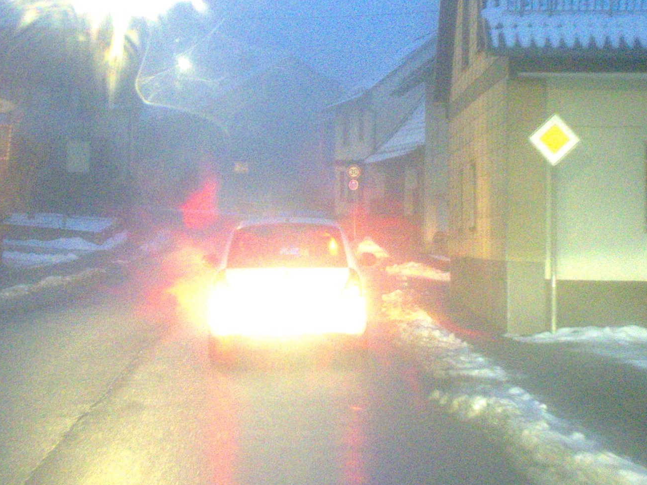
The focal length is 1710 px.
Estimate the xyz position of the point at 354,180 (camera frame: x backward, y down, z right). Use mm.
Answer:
(-74400, -2699, 1378)

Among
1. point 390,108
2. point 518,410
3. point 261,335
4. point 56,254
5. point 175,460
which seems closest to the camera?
point 175,460

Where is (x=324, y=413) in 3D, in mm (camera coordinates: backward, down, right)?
(-15971, 1584, 16)

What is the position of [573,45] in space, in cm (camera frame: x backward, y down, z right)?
(-1837, -212, 270)

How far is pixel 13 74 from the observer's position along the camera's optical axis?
34.6 meters

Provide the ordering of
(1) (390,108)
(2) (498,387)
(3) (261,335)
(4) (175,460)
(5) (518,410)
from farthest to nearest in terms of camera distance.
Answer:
(1) (390,108) > (3) (261,335) > (2) (498,387) > (5) (518,410) > (4) (175,460)

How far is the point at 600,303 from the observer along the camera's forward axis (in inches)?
744

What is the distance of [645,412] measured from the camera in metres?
12.2

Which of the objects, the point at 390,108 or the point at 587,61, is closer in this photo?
the point at 587,61

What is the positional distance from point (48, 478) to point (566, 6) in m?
10.6

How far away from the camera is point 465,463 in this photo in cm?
1015

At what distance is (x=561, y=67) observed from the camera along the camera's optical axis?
18328mm

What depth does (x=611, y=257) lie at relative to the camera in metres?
18.9

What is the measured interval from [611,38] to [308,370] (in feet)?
17.5

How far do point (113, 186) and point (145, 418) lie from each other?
63.4m

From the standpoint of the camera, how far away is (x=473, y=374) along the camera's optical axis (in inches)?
589

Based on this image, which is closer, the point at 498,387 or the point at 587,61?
the point at 498,387

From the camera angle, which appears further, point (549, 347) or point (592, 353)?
point (549, 347)

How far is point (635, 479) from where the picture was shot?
8.53 m

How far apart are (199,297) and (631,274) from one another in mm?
5387

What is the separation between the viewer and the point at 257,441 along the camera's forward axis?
16.0m

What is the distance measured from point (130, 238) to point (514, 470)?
1881 inches

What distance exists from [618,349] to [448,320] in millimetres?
3679
